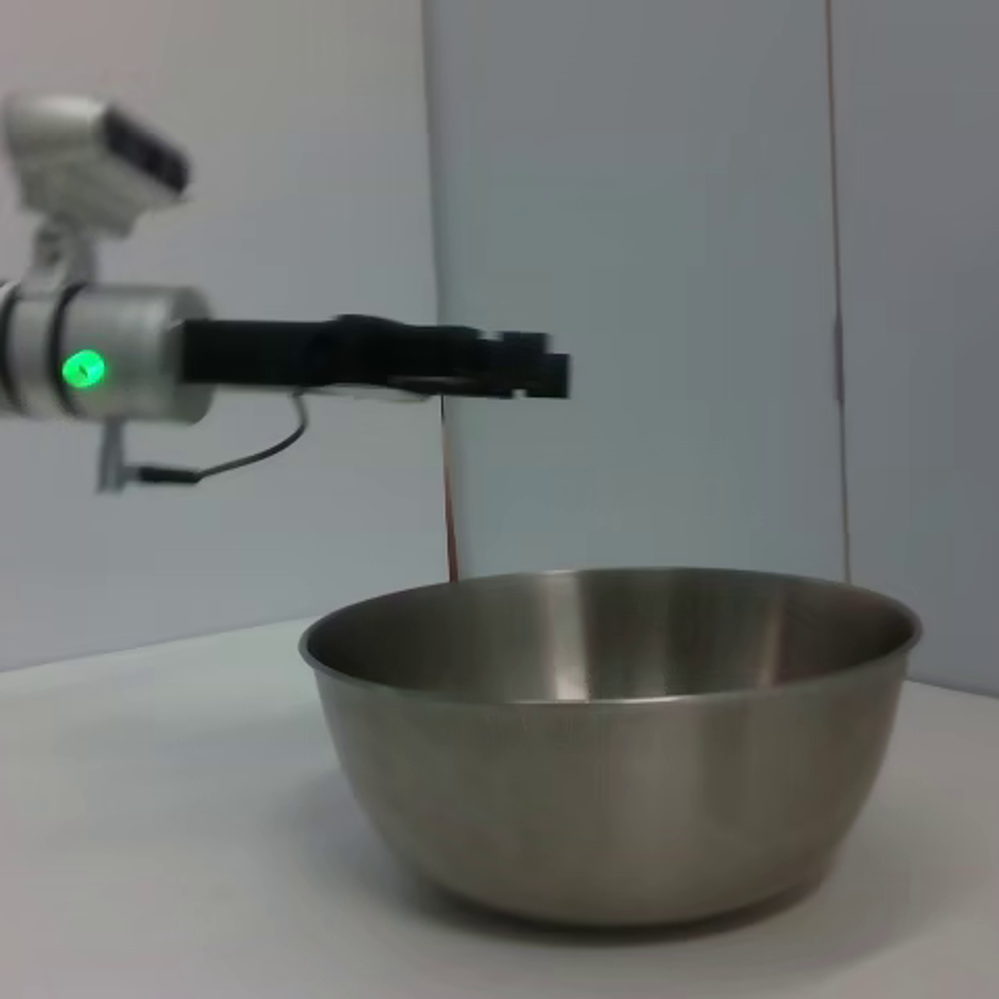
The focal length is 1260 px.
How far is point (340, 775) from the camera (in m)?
0.593
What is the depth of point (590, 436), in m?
0.898
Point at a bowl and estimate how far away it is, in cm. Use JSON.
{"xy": [602, 748], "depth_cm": 36.7}
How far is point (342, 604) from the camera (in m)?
0.987
